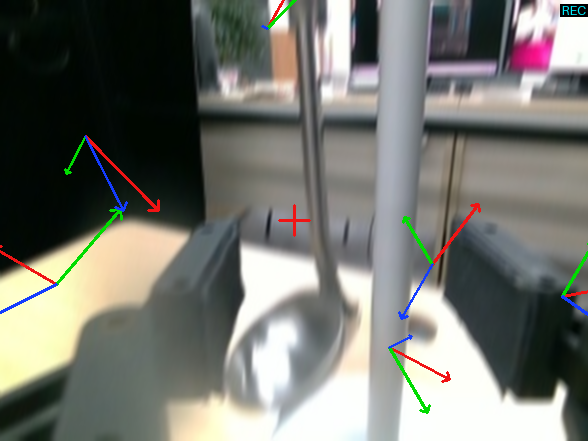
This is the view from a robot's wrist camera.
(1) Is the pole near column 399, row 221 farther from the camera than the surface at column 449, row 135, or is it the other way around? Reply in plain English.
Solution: The surface at column 449, row 135, I'd say.
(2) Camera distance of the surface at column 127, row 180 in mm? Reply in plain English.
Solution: The depth is 1532 millimetres.
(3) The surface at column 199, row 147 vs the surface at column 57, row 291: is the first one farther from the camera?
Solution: Yes
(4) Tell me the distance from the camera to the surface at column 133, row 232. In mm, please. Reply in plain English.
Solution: I'd estimate 685 millimetres.
